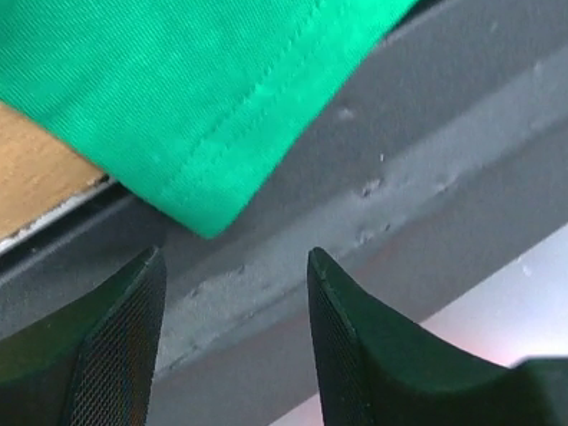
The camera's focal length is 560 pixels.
the surface at (6, 317) distance from the surface at (254, 356) - 85 mm.
the surface at (278, 148) distance from the surface at (59, 353) - 85 mm.
the surface at (290, 405) distance from the surface at (420, 303) - 65 mm.
camera range to the surface at (419, 277) - 213 mm.
viewer distance to the surface at (278, 148) - 149 mm.
